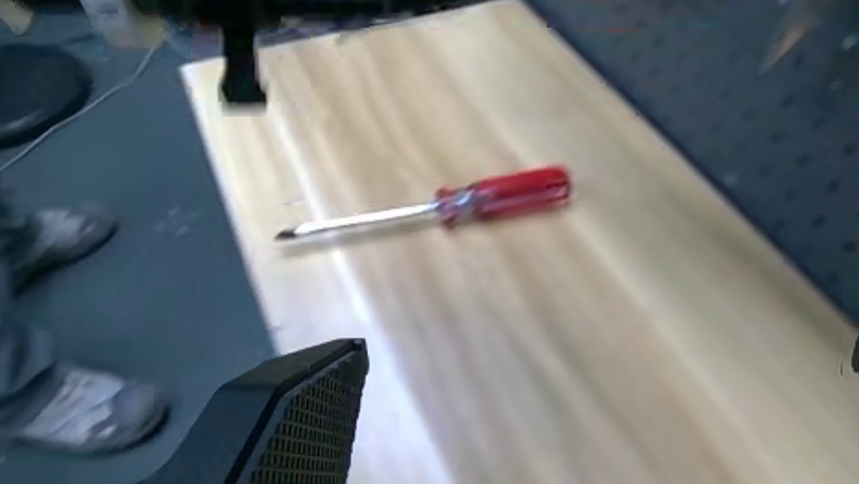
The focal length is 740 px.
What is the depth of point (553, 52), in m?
0.600
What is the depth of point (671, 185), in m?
0.484
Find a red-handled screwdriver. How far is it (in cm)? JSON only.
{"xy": [532, 191], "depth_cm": 46.2}
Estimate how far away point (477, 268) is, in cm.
43.2
